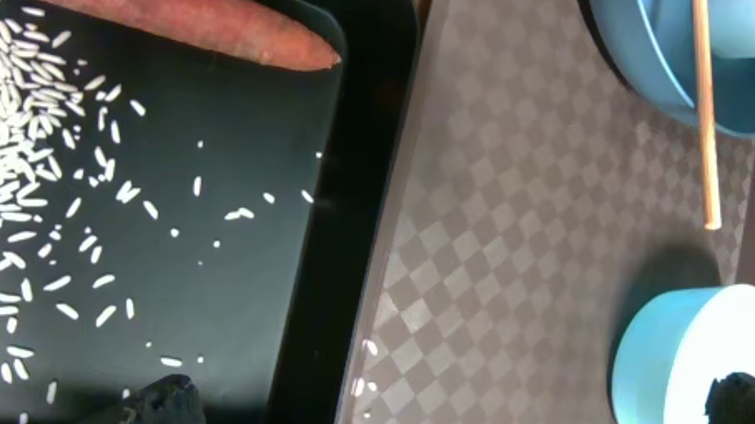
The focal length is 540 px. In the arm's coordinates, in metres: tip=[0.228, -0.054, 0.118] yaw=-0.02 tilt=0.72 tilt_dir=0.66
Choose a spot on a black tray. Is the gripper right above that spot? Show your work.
Black tray: at (270, 333)
Where the gripper would land: (259, 296)
Error right in the image ≈ 0.004 m
Error up in the image ≈ -0.015 m
Image right, in the arm's axes = (cos(yaw), sin(yaw)) = (cos(-0.02), sin(-0.02)) = (1.000, -0.020)
Image up, in the arm's axes = (-sin(yaw), cos(yaw)) = (0.020, 1.000)
Move = error right * image right + error up * image up = 0.004 * (1.000, -0.020) + (-0.015) * (0.020, 1.000) = (0.004, -0.015) m
New position = tip + move = (0.228, -0.054) + (0.004, -0.015) = (0.232, -0.069) m
Distance to move = sqrt(0.004^2 + (-0.015)^2) = 0.016 m
Lined up (within 0.02 m)? 0.016 < 0.02, so yes
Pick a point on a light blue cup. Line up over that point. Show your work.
Light blue cup: at (705, 335)
Where the gripper would land: (259, 296)
Error right in the image ≈ 0.211 m
Error up in the image ≈ -0.033 m
Image right, in the arm's axes = (cos(yaw), sin(yaw)) = (cos(-0.02), sin(-0.02)) = (1.000, -0.020)
Image up, in the arm's axes = (-sin(yaw), cos(yaw)) = (0.020, 1.000)
Move = error right * image right + error up * image up = 0.211 * (1.000, -0.020) + (-0.033) * (0.020, 1.000) = (0.210, -0.037) m
New position = tip + move = (0.228, -0.054) + (0.210, -0.037) = (0.438, -0.091) m
Distance to move = sqrt(0.210^2 + (-0.037)^2) = 0.213 m
Lined up to begin with (within 0.02 m)? 0.213 >= 0.02, so no
